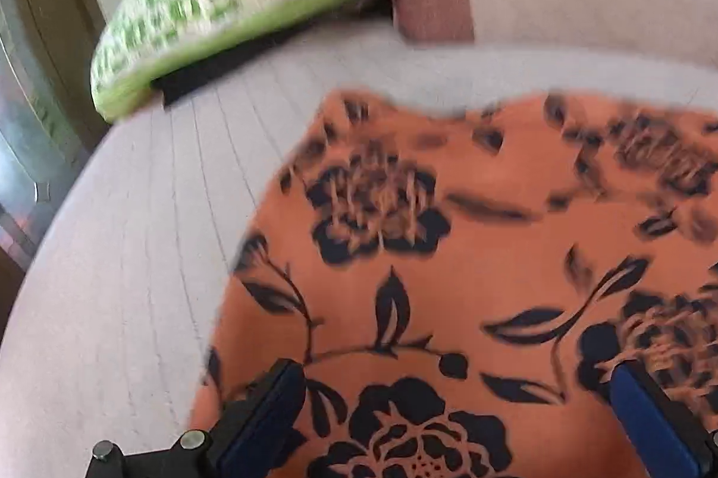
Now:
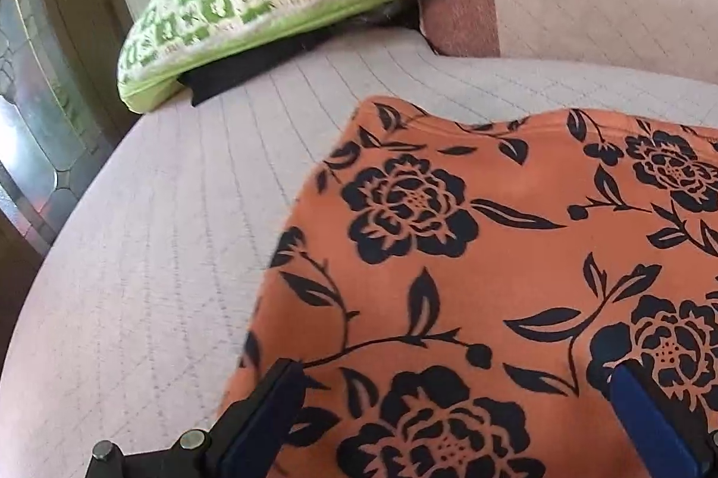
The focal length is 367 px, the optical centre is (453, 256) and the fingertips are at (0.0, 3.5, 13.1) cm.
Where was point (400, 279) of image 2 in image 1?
[367, 283]
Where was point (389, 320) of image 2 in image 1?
[356, 329]
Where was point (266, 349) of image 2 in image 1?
[228, 364]
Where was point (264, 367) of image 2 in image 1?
[225, 383]
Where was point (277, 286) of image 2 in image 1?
[238, 295]
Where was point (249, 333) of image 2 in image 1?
[211, 348]
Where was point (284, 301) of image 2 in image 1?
[246, 311]
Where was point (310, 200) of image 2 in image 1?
[274, 202]
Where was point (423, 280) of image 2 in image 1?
[391, 284]
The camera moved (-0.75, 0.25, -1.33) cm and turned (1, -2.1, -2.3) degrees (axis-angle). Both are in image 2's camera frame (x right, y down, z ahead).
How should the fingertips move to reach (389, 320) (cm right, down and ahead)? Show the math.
Match in image 1: (356, 329)
Lens distortion: too large to triangulate
Estimated depth ~ 16.1 cm
Right of the camera = (x - centre x) * depth / focal length = (389 - 453) * 16.1 / 367 = -2.8 cm
Down from the camera = (y - centre y) * depth / focal length = (320 - 256) * 16.1 / 367 = 2.8 cm
From the fingertips = (right, down, depth) - fingertips = (-2.8, 2.8, 16.1) - (0.0, 3.5, 13.1) = (-2.8, -0.7, 3.0) cm
Between the fingers? no
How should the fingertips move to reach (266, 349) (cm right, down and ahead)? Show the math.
Match in image 1: (228, 364)
Lens distortion: too large to triangulate
Estimated depth ~ 14.3 cm
Right of the camera ~ -8.2 cm
Down from the camera ~ 4.1 cm
From the fingertips = (right, down, depth) - fingertips = (-8.2, 4.1, 14.3) - (0.0, 3.5, 13.1) = (-8.2, 0.6, 1.2) cm
Between the fingers? no
